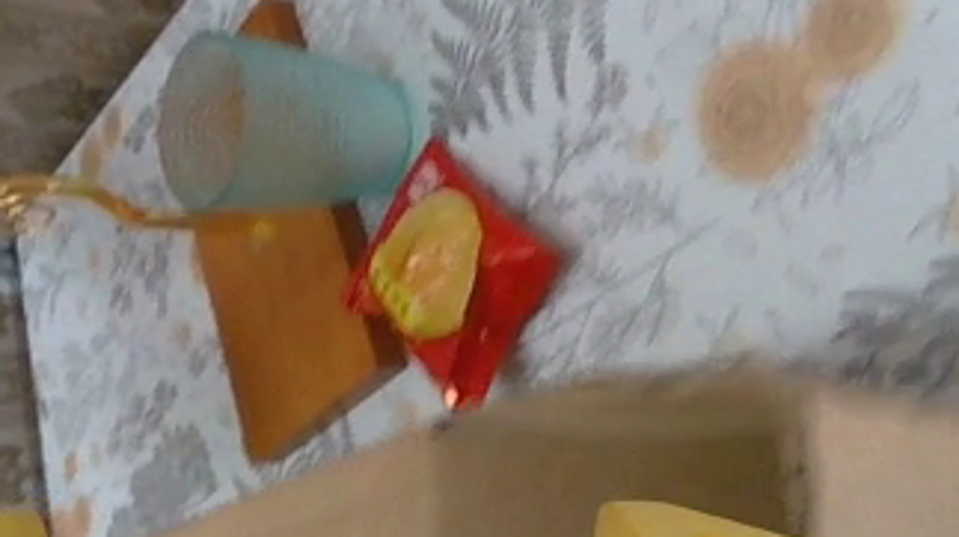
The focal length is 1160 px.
wooden slab pixel: x=295, y=342
camera range to the teal cup (cm): 47.0
